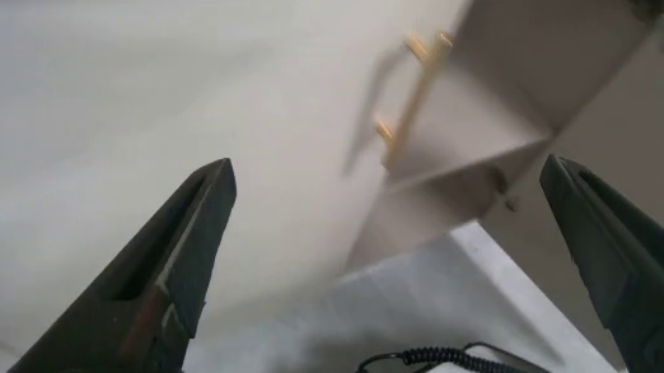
d_depth(the brass handle at <417, 98>, the spot at pixel <251, 59>): 10cm.
the spot at pixel <574, 124> farther than the spot at pixel <65, 166> by: 41cm.
the spot at pixel <383, 41> observed depth: 27cm.
the spot at pixel <442, 3> depth estimate: 26cm.
the spot at pixel <640, 189> distance from viewpoint: 57cm.
the brass handle at <417, 98> to the spot at pixel <640, 189> dist: 47cm.
est. distance the spot at pixel <383, 41> to the spot at pixel <442, 3>: 4cm.
camera range to the spot at pixel <635, 177>: 58cm.
